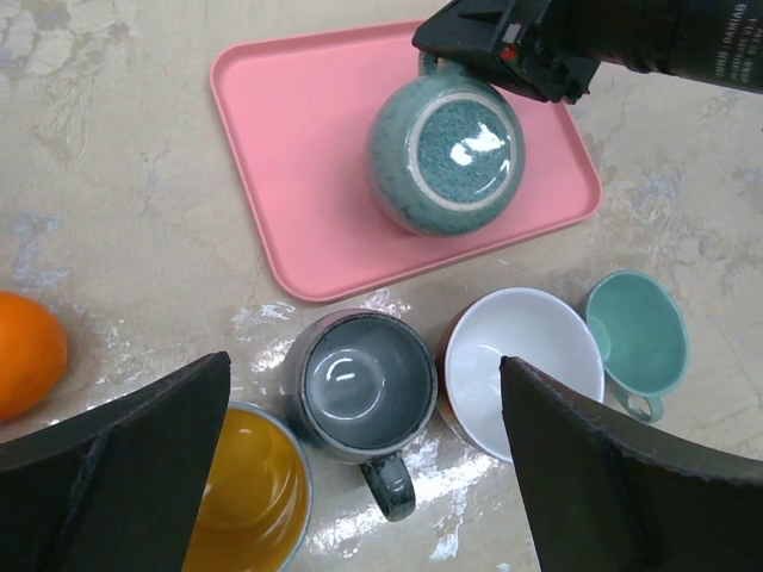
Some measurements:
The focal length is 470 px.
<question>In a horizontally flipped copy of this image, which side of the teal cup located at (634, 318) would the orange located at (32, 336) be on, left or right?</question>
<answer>right</answer>
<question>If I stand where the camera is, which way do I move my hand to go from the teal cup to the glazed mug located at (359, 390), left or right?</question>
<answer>left</answer>
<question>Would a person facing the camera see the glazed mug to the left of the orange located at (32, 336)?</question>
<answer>yes</answer>
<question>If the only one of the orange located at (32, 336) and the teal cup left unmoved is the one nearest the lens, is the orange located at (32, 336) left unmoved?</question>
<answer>yes</answer>
